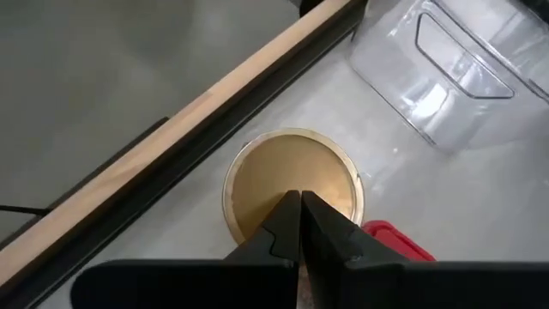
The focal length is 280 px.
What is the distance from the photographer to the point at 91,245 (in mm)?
179

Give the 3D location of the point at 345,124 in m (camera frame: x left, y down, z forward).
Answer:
(-0.058, -0.027, 0.233)

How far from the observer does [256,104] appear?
0.219m

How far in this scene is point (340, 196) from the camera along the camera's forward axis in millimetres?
108

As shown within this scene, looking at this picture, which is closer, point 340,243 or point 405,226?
point 340,243

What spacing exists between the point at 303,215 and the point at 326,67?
184mm

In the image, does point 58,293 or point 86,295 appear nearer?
point 86,295

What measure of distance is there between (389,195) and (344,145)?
0.054 m

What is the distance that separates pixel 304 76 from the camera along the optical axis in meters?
0.238

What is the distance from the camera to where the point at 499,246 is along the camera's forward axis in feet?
0.742

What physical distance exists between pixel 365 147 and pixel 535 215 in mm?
160

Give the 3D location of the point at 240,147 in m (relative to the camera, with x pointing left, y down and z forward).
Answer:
(0.028, -0.008, 0.216)

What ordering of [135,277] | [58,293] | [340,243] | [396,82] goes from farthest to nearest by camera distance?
1. [396,82]
2. [58,293]
3. [340,243]
4. [135,277]

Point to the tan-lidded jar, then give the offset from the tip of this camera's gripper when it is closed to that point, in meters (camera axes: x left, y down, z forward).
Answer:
(292, 179), offset (0.004, -0.010, -0.002)

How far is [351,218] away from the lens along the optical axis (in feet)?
0.346

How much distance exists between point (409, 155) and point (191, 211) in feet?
0.597

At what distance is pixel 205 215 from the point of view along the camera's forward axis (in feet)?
0.658

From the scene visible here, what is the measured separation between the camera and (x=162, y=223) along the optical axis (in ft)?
0.640
